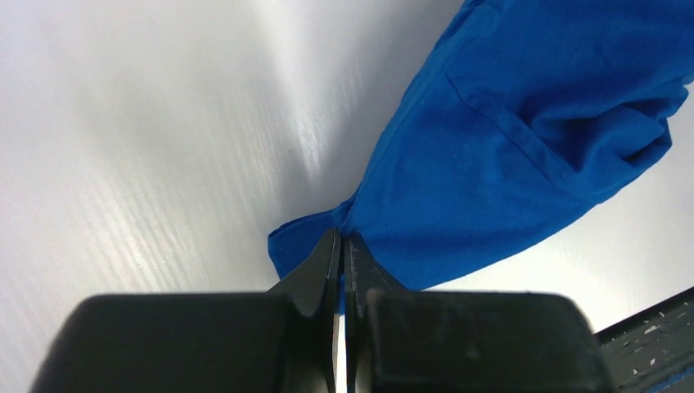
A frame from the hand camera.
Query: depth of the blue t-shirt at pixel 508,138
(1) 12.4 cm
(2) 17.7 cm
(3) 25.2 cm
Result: 2
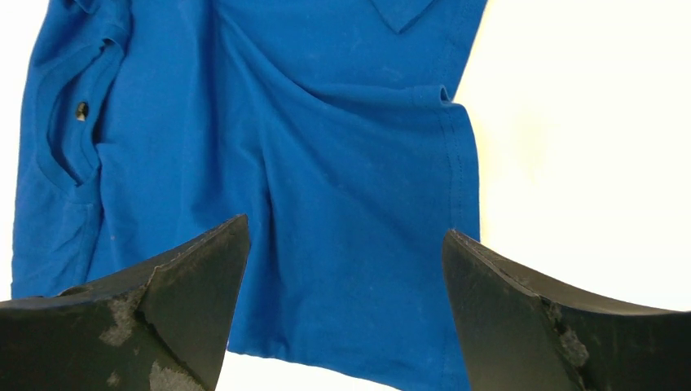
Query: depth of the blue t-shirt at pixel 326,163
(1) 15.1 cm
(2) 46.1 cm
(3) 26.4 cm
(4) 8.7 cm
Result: 3
